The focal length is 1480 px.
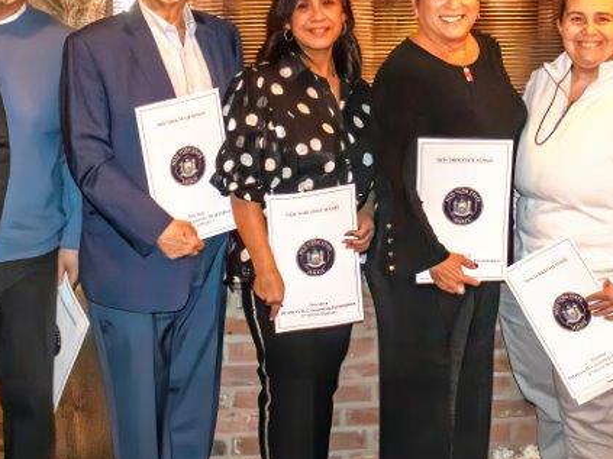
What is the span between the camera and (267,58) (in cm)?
395

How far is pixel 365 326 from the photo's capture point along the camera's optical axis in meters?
4.58

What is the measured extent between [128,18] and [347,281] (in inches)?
36.2

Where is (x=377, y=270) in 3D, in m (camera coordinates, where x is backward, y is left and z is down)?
(-4.02, -0.19, 0.11)

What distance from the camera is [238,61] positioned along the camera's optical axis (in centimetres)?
416

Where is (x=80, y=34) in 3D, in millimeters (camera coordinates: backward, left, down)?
(-3979, 605, -522)

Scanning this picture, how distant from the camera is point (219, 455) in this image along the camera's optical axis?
4612mm

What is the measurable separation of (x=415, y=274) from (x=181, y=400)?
2.56ft

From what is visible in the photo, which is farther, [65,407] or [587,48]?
[65,407]

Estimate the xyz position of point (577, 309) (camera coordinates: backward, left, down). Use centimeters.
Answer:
(-377, -69, 20)

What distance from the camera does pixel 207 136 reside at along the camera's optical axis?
3967mm

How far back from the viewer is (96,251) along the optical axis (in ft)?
13.2

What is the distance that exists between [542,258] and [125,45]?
4.05ft

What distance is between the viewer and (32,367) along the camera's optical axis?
4.06m

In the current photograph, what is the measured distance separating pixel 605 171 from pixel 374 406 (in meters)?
1.31

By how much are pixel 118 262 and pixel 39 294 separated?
245 mm

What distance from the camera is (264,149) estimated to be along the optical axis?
12.7ft

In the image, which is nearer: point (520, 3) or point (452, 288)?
point (452, 288)

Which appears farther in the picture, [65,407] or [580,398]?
[65,407]

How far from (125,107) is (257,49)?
713 millimetres

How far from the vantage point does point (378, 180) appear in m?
4.00
